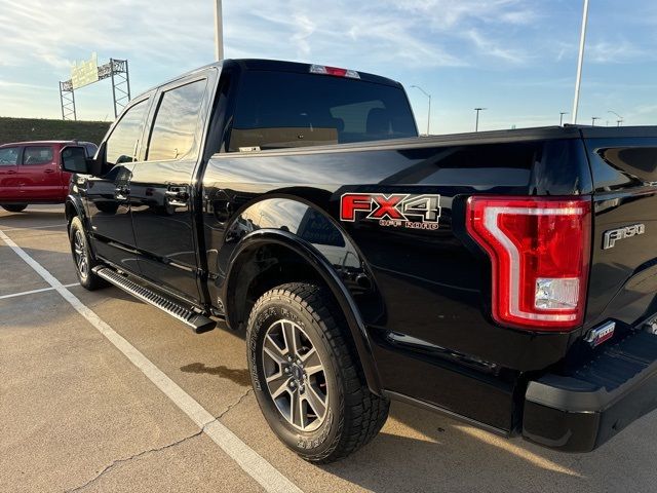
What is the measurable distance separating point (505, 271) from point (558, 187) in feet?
0.98

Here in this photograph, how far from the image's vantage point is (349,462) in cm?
243

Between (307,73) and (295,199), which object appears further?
(307,73)

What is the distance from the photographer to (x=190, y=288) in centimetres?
334

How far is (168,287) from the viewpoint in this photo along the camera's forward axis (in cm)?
366

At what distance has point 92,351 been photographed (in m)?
3.83

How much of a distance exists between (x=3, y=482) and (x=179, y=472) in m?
0.82

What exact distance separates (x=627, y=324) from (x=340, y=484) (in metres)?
1.43

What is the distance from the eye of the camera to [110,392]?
125 inches

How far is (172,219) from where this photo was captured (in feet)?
10.8

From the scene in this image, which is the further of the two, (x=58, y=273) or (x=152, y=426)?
(x=58, y=273)

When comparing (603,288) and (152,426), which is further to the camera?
(152,426)

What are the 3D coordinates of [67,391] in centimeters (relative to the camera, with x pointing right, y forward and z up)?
(-170, 319, -94)

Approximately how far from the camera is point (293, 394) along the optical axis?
2516 millimetres

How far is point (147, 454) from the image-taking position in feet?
8.30

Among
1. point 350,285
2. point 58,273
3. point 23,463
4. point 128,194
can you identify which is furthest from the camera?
point 58,273

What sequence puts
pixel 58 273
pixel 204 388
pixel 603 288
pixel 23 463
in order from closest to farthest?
pixel 603 288 → pixel 23 463 → pixel 204 388 → pixel 58 273

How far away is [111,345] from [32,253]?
5.07 m

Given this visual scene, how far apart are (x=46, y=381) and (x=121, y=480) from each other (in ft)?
4.52

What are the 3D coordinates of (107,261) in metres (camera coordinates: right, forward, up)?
(-2.18, 4.83, -0.15)

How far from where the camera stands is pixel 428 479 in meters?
2.33

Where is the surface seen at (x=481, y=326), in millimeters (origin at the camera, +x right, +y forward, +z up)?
(515, 1646, -267)

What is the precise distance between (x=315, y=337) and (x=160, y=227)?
1.77 metres
